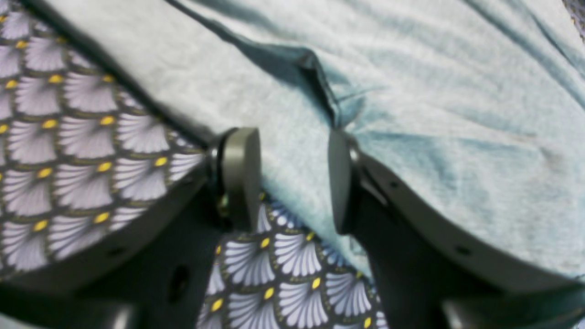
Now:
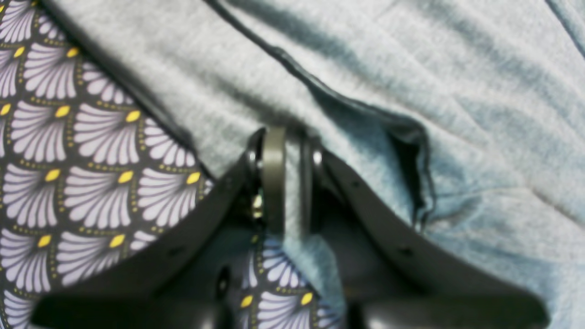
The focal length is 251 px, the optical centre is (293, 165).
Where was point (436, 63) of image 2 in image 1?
[334, 21]
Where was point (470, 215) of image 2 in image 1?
[364, 111]
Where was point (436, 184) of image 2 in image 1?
[334, 92]
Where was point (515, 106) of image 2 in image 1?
[398, 46]
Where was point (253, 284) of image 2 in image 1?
hidden
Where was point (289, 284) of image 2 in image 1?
hidden
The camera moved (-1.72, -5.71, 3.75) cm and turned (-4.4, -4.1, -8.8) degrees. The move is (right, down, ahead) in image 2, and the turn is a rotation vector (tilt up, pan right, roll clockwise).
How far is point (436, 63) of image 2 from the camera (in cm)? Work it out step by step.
Same point in image 1: (334, 21)
Lens distortion: small
Without the rotation = (334, 21) rotated by (4.4, 4.1, 8.8) degrees = (380, 1)
Disparity in y = 1 - 63 = -62 px
Pixels from centre = 1 - 165 = -164 px
Depth = (focal length · move down - pixels from centre · move ahead) / disparity = (251 · (-5.71) - (-164) · 3.75) / (-62) = (-1433.21 - (-615)) / (-62) = -818.21 / (-62) = 13.2 cm
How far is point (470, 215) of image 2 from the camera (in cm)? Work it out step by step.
Same point in image 1: (364, 111)
Lens distortion: small
Without the rotation = (364, 111) rotated by (4.4, 4.1, 8.8) degrees = (395, 102)
Disparity in y = 102 - 215 = -113 px
Pixels from centre = 102 - 165 = -63 px
Depth = (focal length · move down - pixels from centre · move ahead) / disparity = (251 · (-5.71) - (-63) · 3.75) / (-113) = (-1433.21 - (-236.25)) / (-113) = -1196.96 / (-113) = 10.6 cm
